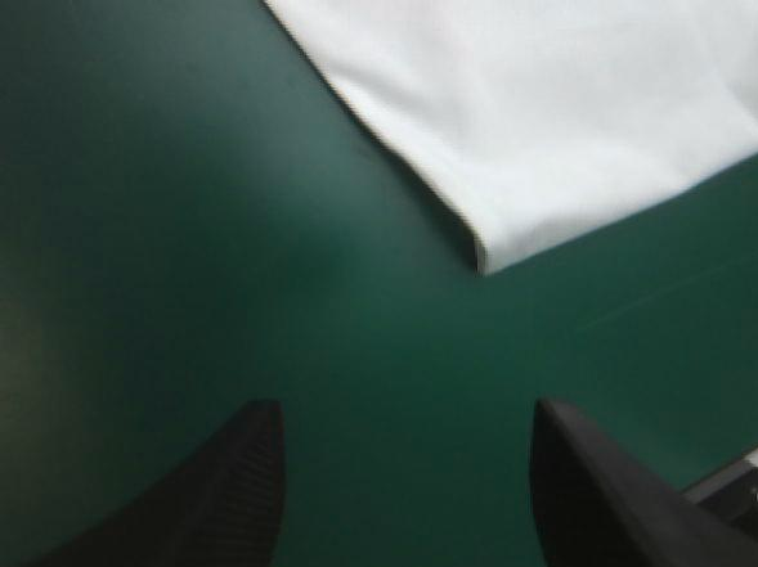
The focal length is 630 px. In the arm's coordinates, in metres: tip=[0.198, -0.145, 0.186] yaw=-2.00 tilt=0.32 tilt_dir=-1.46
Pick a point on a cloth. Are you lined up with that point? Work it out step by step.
Cloth: pixel (554, 118)
Where the gripper would land: (323, 310)
Gap right in the image ≈ 0.088 m
Gap up in the image ≈ 0.063 m
Image right, in the arm's axes = (cos(yaw), sin(yaw)) = (cos(-2.00), sin(-2.00)) = (-0.416, -0.909)
Image up, in the arm's axes = (-sin(yaw), cos(yaw)) = (0.909, -0.416)
Move = gap right × image right + gap up × image up = 0.088 × (-0.416, -0.909) + 0.063 × (0.909, -0.416) = (0.021, -0.106) m
Target = tip + move = (0.198, -0.145) + (0.021, -0.106) = (0.219, -0.251) m
Distance to move = √(0.021² + (-0.106)²) = 0.108 m
Lined up (within 0.02 m)? 0.108 ≥ 0.02, so no
